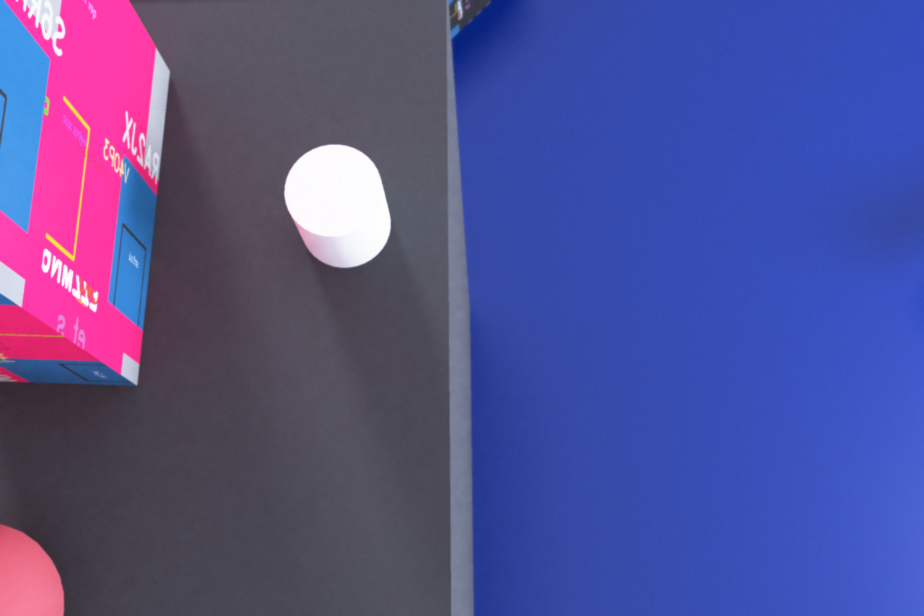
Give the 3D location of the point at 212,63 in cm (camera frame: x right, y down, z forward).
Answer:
(-6.9, -6.7, 33.7)

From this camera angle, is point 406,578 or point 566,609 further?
point 566,609

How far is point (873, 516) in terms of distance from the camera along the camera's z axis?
2.250 ft

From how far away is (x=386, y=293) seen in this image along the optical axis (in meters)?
0.320

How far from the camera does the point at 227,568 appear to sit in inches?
11.93

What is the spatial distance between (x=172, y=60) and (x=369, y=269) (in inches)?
3.23

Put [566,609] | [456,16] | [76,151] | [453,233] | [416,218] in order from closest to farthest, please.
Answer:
[76,151], [416,218], [453,233], [566,609], [456,16]

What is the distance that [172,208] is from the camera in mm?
327

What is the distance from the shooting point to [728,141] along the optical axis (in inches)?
29.28

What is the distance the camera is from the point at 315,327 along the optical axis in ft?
1.043

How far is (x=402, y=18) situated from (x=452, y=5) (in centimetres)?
40.0

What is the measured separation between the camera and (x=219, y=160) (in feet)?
1.083

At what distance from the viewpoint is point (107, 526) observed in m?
0.306

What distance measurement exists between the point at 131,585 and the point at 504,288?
0.442 m

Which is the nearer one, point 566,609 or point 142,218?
point 142,218

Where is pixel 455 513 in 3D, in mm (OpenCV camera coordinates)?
(-2, 58, 346)

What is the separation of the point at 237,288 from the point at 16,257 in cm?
9.1
